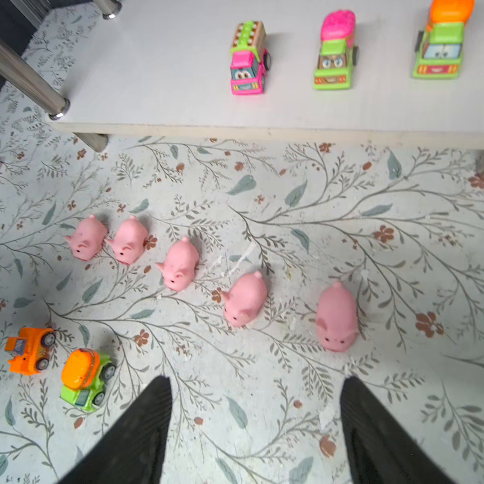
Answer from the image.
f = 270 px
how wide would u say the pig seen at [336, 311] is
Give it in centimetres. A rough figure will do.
3 centimetres
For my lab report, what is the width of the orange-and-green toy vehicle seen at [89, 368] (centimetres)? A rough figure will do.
4 centimetres
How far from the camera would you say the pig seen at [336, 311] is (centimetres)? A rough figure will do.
21 centimetres
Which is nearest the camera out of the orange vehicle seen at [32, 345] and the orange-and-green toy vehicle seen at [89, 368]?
the orange-and-green toy vehicle
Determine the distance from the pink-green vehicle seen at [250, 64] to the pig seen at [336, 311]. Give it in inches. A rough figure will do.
8 inches
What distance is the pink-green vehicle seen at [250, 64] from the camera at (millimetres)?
227 millimetres
